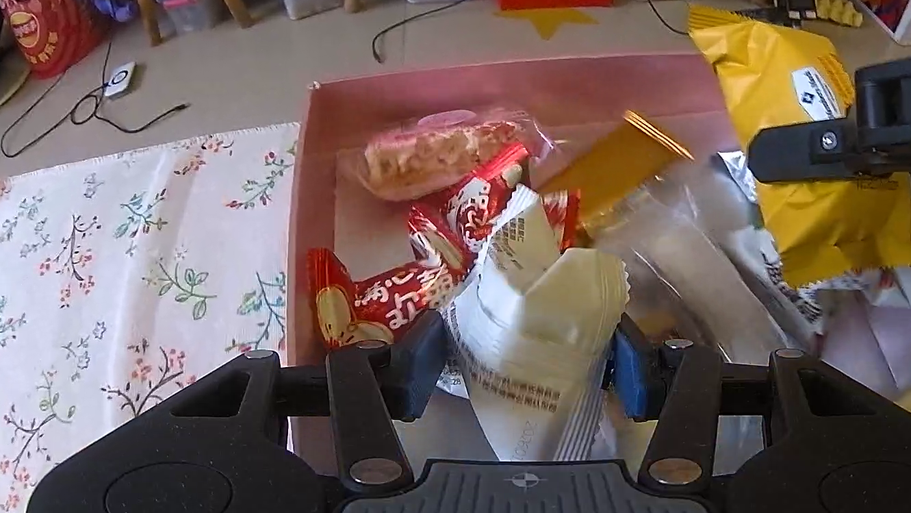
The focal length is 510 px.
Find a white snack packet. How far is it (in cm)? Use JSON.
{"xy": [540, 343], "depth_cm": 11.5}
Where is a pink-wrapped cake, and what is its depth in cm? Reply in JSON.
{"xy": [430, 157], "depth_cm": 21.3}
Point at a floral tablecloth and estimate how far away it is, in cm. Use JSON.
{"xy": [115, 261], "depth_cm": 19.8}
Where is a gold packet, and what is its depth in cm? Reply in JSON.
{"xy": [622, 164], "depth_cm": 23.5}
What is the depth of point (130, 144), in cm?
65.8
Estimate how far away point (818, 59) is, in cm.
15.2
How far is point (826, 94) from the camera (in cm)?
14.2
